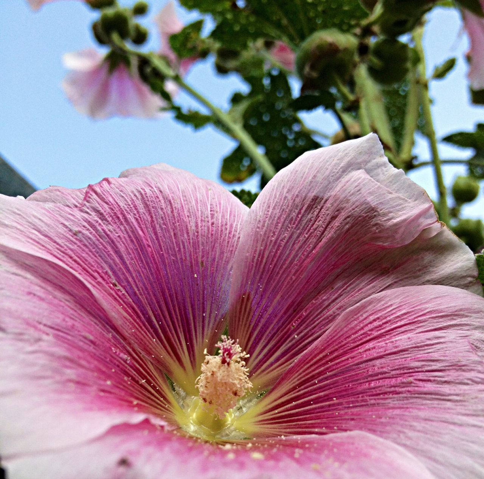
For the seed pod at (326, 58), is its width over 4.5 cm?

No.

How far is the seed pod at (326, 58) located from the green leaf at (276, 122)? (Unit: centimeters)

11

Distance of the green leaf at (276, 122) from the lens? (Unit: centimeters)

36

